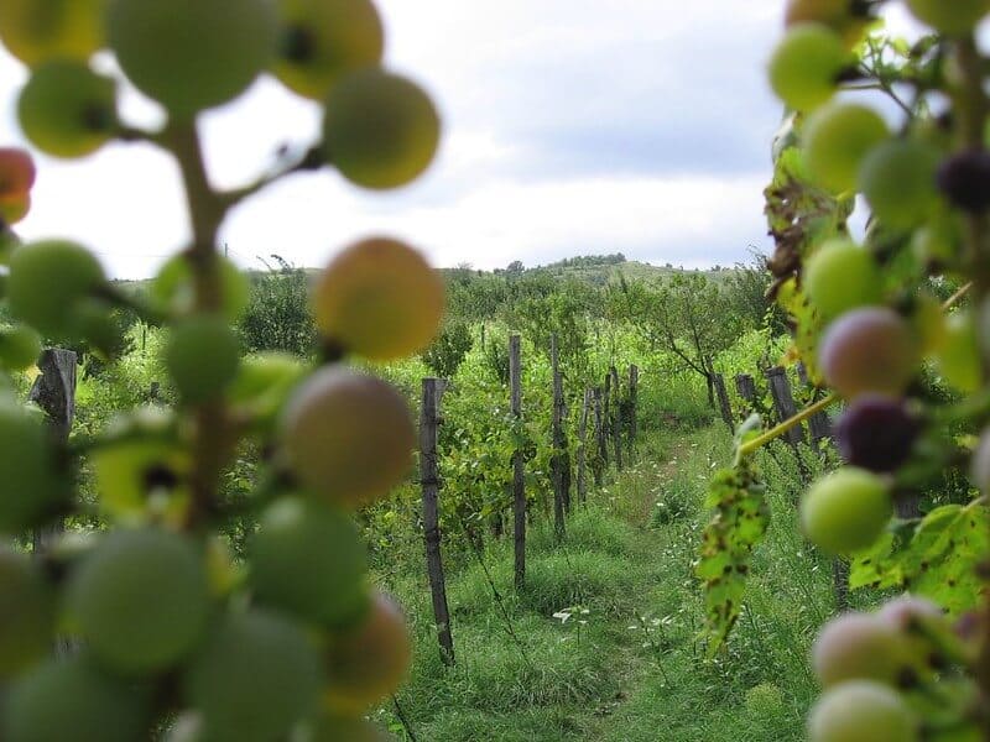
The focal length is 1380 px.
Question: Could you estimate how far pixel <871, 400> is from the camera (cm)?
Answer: 18.8 cm from the camera.

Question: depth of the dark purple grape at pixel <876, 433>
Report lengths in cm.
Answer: 18.6 cm from the camera.

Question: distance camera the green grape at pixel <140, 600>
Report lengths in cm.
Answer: Roughly 14.8 cm.

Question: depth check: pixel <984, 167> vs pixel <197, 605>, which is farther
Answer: Pixel <984, 167> lies farther out.

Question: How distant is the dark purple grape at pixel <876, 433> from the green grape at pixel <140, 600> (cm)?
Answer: My estimate is 9.9 cm.

